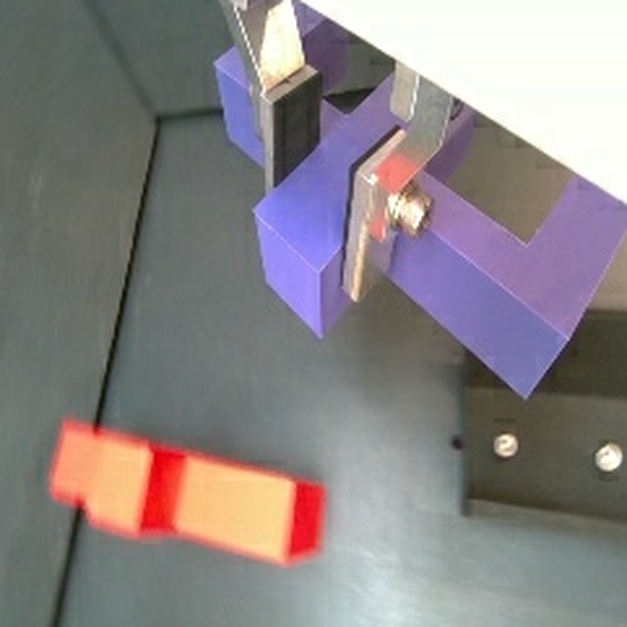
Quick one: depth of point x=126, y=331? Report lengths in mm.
340 mm
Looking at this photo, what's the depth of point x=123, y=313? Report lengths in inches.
13.6 in
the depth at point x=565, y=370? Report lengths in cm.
23.5 cm
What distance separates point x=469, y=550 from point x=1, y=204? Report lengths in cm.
37.5 cm
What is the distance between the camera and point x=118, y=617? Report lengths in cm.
28.0 cm
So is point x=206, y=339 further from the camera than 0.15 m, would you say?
yes
